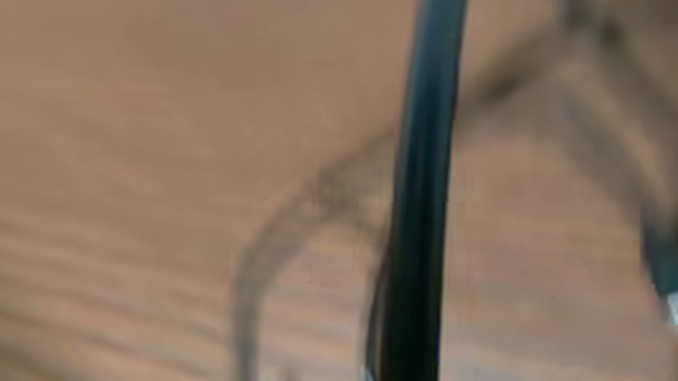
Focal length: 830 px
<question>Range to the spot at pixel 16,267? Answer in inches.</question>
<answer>Estimated at 13.5 in.</answer>
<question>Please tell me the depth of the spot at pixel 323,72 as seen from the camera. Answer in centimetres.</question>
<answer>The depth is 32.2 cm.</answer>
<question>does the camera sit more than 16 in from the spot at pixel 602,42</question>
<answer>no</answer>
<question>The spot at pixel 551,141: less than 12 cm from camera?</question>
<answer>no</answer>
